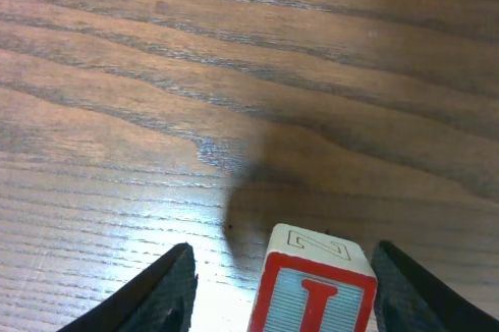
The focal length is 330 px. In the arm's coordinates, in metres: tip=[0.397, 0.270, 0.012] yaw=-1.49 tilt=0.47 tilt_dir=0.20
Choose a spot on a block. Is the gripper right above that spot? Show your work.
Block: at (317, 289)
Going straight down, the gripper lands at: (278, 268)
Error right in the picture ≈ 0.011 m
Error up in the picture ≈ -0.002 m
Picture right, in the arm's axes = (cos(yaw), sin(yaw)) = (cos(-1.49), sin(-1.49)) = (0.081, -0.997)
Picture up, in the arm's axes = (-sin(yaw), cos(yaw)) = (0.997, 0.081)
Move = error right × picture right + error up × picture up = 0.011 × (0.081, -0.997) + (-0.002) × (0.997, 0.081) = (-0.001, -0.011) m
New position = tip + move = (0.397, 0.270) + (-0.001, -0.011) = (0.396, 0.259) m
Distance to move = √((-0.001)² + (-0.011)²) = 0.011 m
Lined up (within 0.02 m)? 0.011 < 0.02, so yes
